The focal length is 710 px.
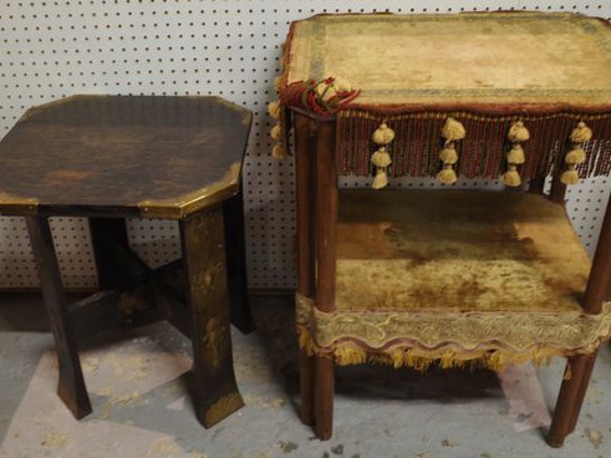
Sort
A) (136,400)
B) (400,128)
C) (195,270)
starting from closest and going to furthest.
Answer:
(400,128), (195,270), (136,400)

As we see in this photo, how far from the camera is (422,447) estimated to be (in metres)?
2.02

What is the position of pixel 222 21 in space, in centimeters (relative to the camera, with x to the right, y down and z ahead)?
(-24, -61, 208)

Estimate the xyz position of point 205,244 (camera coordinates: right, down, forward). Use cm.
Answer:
(-25, 4, 181)

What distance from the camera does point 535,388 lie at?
220 centimetres

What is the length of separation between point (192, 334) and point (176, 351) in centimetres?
46

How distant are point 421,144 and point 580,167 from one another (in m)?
0.36

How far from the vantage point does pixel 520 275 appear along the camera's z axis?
1.86 metres

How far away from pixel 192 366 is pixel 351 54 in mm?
1173

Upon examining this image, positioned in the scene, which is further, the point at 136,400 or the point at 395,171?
the point at 136,400

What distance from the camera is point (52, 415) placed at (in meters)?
2.15

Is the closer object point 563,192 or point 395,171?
point 395,171

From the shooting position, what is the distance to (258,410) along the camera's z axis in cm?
216

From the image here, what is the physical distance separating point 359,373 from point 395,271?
53 centimetres

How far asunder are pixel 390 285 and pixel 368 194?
437 mm

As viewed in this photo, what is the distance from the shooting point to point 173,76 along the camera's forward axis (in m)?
2.20

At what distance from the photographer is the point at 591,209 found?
2.39 meters

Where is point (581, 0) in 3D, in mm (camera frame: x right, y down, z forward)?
(795, -657, 2008)

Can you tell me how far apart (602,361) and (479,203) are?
707 mm

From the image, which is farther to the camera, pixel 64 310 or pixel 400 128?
pixel 64 310

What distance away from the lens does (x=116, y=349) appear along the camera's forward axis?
2.40 metres

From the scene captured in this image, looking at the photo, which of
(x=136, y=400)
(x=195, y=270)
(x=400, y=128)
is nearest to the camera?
(x=400, y=128)

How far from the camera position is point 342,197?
7.14 feet
